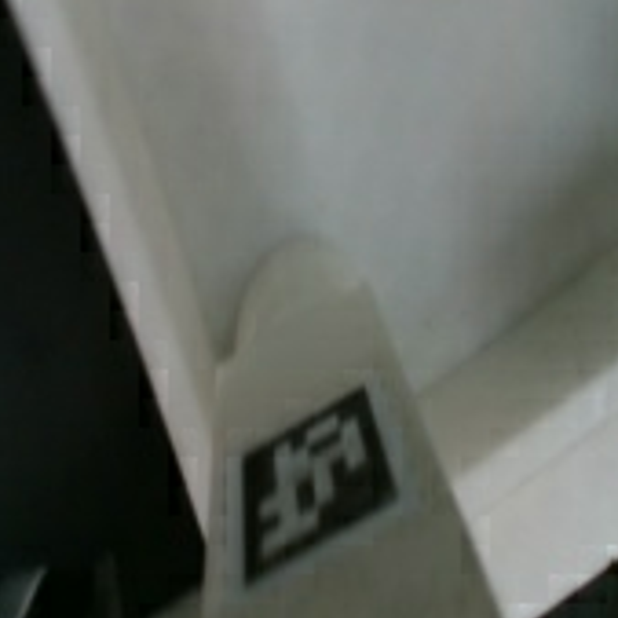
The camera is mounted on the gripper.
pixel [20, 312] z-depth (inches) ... 5.4
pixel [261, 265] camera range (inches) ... 5.4
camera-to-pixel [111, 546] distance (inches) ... 5.9
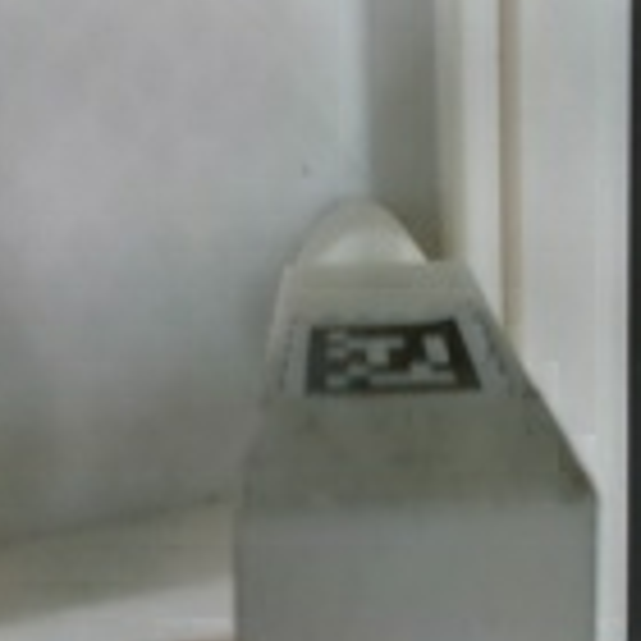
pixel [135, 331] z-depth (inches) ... 6.3
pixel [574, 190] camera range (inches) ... 5.3
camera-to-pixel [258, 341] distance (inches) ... 6.4
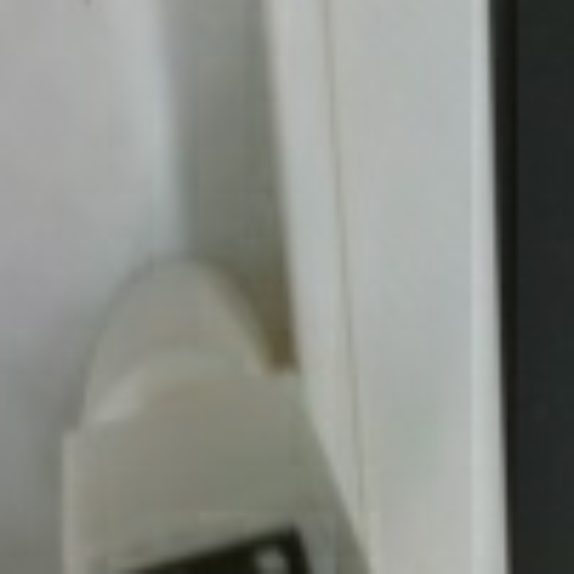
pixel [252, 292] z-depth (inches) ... 5.8
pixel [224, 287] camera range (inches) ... 5.7
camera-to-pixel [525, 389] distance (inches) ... 6.3
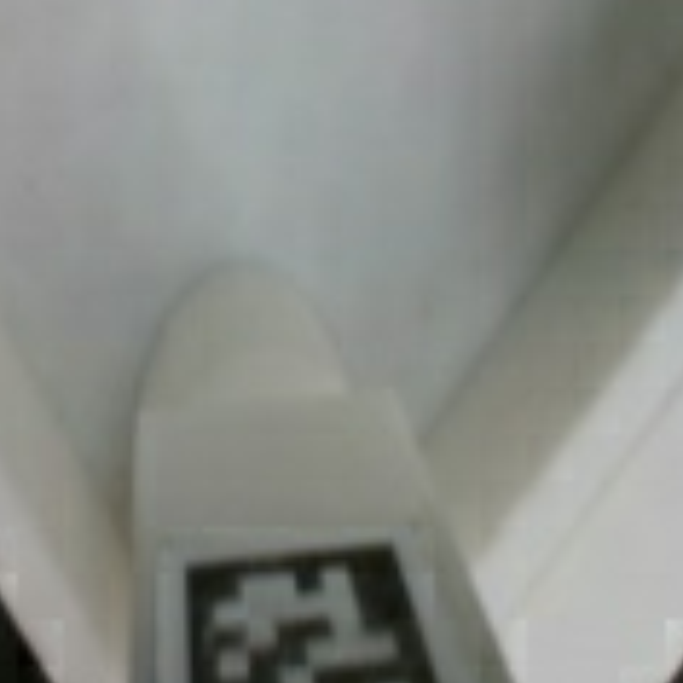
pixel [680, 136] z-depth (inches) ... 5.5
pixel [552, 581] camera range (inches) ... 5.0
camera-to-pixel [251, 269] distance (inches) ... 5.4
